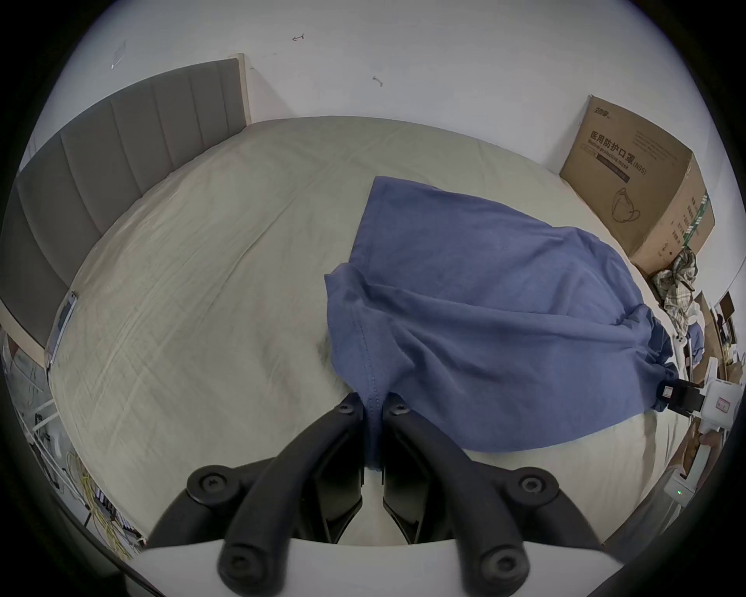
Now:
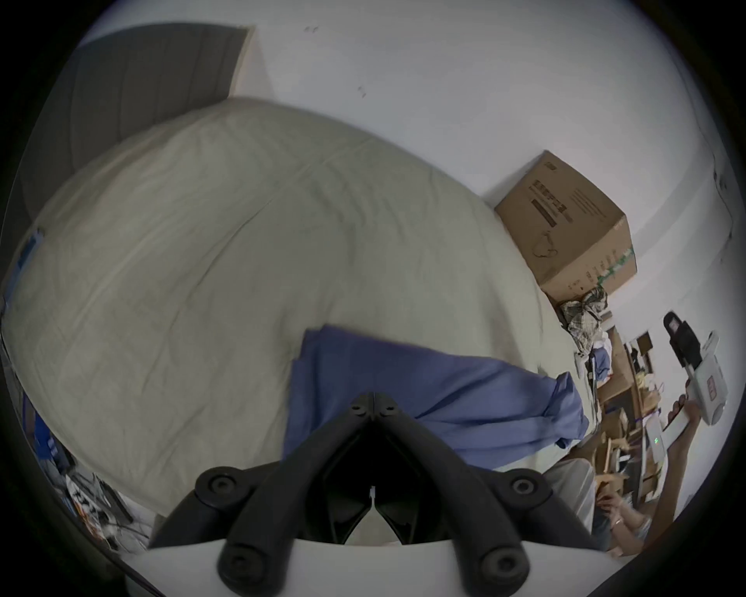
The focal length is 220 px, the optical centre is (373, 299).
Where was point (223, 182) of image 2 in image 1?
[230, 209]
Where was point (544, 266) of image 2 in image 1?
[629, 233]
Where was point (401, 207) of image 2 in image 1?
[453, 188]
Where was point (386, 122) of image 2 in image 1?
[415, 106]
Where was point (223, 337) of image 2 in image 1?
[216, 399]
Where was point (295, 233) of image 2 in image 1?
[309, 249]
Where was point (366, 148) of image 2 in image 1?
[399, 136]
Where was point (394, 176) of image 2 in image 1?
[437, 156]
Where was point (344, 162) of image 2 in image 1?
[373, 154]
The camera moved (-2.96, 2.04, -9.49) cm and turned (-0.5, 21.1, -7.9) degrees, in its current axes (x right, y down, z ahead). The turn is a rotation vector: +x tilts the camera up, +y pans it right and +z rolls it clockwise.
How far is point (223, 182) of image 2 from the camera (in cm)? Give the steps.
In image 1: (230, 209)
Lens distortion: too large to triangulate
Depth ≈ 26.7 cm
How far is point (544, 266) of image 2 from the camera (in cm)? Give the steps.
In image 1: (629, 233)
Lens distortion: too large to triangulate
Depth ≈ 74.5 cm
